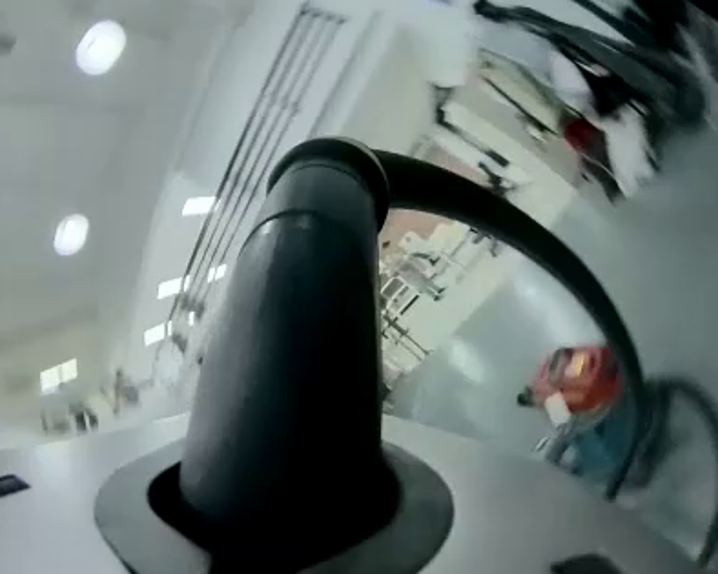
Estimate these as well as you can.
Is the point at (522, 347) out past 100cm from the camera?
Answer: Yes
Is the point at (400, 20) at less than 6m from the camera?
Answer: Yes
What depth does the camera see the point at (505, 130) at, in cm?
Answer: 291.5
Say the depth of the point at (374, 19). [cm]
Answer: 237.1
